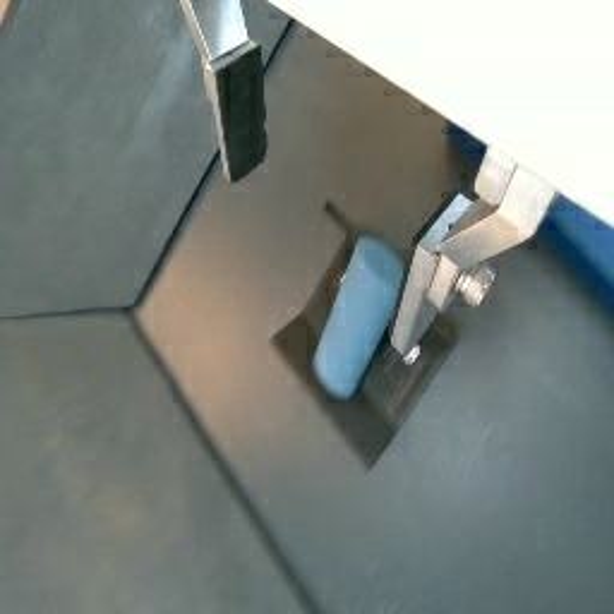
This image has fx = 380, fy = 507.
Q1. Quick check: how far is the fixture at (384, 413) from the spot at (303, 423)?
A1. Roughly 80 mm.

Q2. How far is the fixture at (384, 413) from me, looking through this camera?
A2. Roughly 324 mm.

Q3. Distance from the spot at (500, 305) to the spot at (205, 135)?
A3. Roughly 317 mm.

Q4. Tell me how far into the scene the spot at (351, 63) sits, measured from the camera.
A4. Roughly 365 mm.

